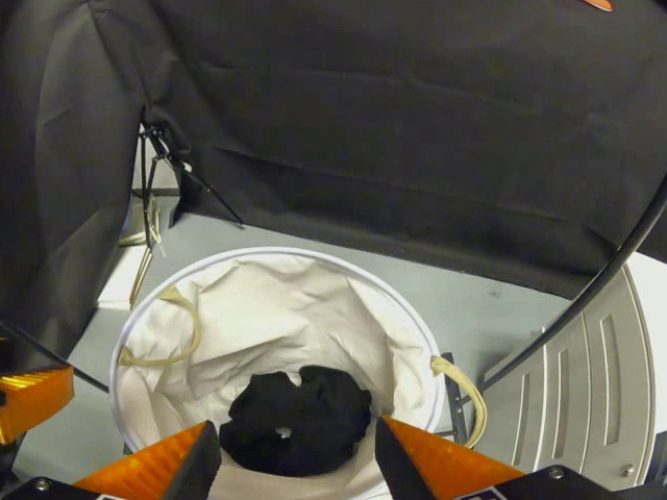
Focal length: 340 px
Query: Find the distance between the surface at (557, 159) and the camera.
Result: 27.6 in
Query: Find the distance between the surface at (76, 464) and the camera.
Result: 22.0 in
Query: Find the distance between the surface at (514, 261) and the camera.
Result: 37.5 in
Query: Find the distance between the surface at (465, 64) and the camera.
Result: 23.8 in
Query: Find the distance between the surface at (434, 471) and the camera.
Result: 3.6 in
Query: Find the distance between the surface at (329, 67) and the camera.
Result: 26.9 in
